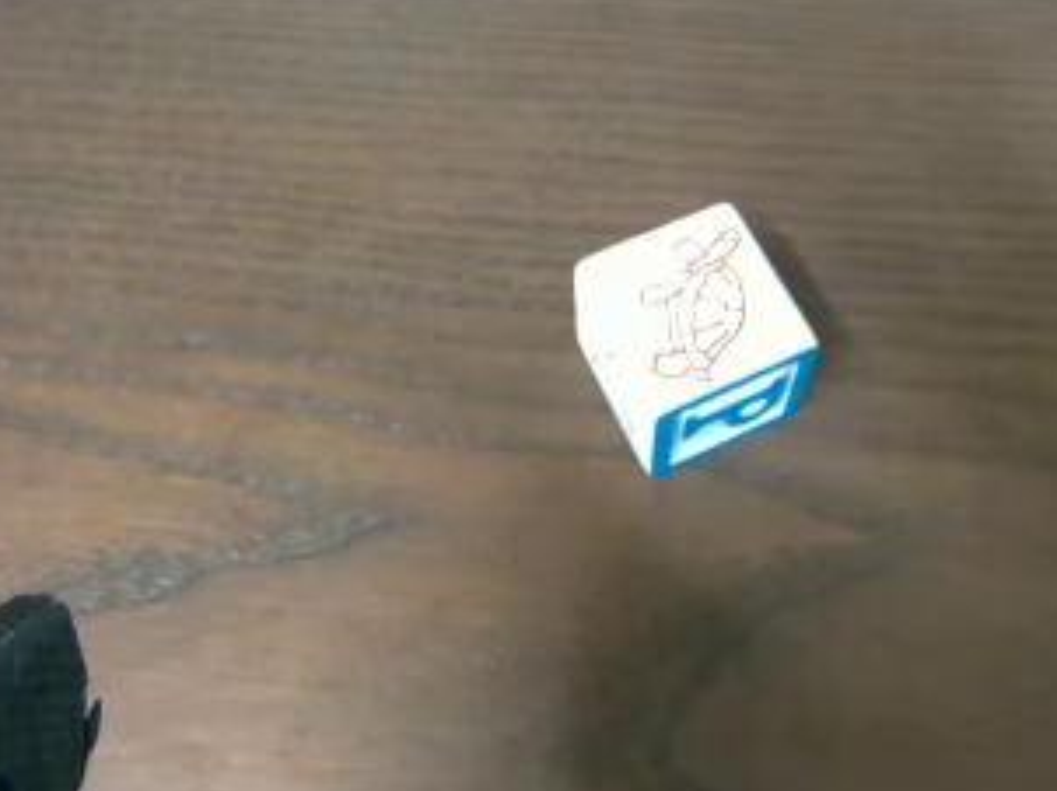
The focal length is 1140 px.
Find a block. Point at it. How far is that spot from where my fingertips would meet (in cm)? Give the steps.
Where the fingertips would meet: pixel (617, 682), depth ~ 9.5 cm
Block: pixel (694, 337), depth ~ 18.0 cm
Forward = object depth - fingertip depth = 18.0 - 9.5 = 8.5 cm
Right of the fingertips ~ 1.2 cm
Down from the fingertips ~ -2.3 cm
Distance = sqrt(forward**2 + right**2 + down**2) = sqrt(8.5**2 + 1.2**2 + (-2.3)**2) = 8.9 cm
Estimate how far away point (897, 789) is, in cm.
17.4
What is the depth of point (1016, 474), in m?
0.199
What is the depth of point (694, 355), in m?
0.178
